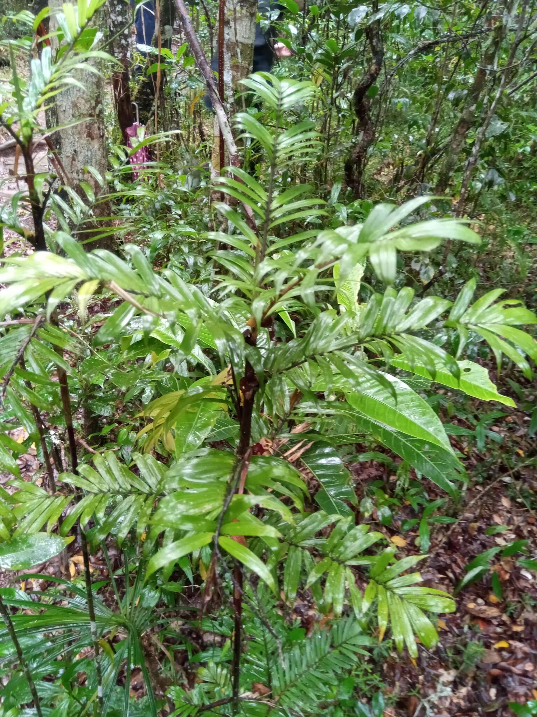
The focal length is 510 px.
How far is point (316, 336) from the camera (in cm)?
88.4
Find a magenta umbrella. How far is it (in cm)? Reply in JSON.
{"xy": [140, 153], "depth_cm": 257.3}
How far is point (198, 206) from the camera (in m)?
2.294
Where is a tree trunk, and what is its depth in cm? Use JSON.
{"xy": [365, 115], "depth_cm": 226.7}
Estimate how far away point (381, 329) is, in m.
0.853
